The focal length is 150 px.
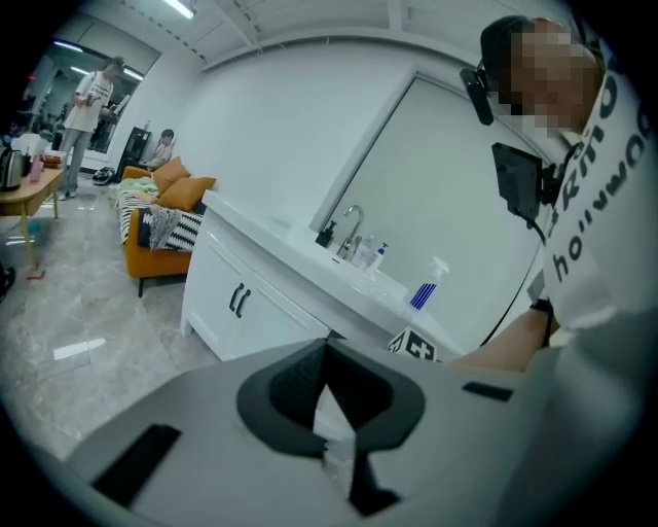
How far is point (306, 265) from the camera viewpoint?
374 mm

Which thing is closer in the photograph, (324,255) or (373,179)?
(324,255)

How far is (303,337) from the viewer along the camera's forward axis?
0.434 m

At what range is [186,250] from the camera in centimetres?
77.7

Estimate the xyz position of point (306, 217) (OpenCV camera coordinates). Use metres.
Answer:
(-0.122, -0.274, 0.908)

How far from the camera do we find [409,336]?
21.3cm

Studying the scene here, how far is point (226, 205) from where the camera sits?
439 millimetres

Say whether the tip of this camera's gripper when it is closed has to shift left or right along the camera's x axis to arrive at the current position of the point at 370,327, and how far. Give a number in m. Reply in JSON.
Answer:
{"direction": "right", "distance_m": 0.102}

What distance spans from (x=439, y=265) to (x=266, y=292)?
2.265 feet

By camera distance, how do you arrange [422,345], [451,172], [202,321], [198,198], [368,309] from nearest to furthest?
1. [422,345]
2. [368,309]
3. [202,321]
4. [451,172]
5. [198,198]

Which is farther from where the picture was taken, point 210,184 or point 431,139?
point 210,184

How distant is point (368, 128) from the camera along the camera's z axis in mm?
781

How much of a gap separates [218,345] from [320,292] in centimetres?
55.8

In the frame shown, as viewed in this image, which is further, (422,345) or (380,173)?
(380,173)

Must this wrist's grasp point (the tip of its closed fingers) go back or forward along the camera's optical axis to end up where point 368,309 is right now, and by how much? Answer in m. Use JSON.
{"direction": "forward", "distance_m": 0.232}

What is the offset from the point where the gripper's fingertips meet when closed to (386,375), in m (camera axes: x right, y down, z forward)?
(0.017, -0.006, -0.054)

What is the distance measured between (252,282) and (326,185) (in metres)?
0.697

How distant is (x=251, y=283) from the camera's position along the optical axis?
0.472m

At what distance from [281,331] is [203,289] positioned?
0.401 meters

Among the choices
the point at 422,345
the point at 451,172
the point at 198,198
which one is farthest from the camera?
the point at 198,198

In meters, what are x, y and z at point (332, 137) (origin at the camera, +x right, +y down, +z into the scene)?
(0.035, -0.807, 0.836)

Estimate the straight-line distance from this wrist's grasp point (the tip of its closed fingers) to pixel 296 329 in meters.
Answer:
0.374

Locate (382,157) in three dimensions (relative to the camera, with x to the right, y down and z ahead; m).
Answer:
(0.389, -0.736, 0.931)

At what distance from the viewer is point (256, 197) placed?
39.54 inches

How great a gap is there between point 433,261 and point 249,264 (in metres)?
0.731

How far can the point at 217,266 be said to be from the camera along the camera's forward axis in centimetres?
51.2

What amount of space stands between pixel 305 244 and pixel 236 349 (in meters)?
0.568
